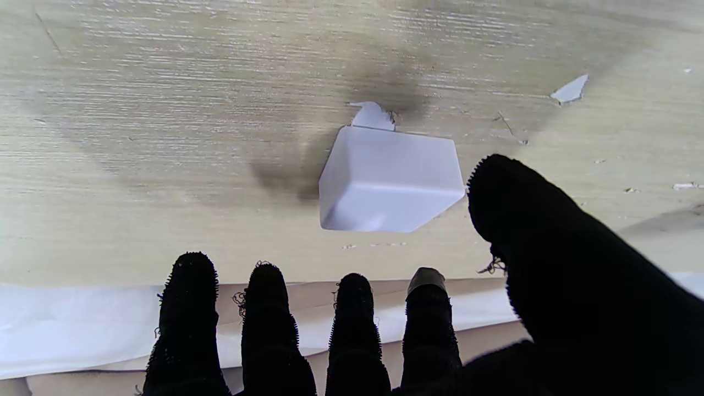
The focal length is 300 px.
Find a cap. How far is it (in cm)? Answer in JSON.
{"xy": [387, 179], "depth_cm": 12.7}
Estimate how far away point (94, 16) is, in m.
0.088
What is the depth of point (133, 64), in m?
0.103
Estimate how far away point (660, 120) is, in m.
0.138
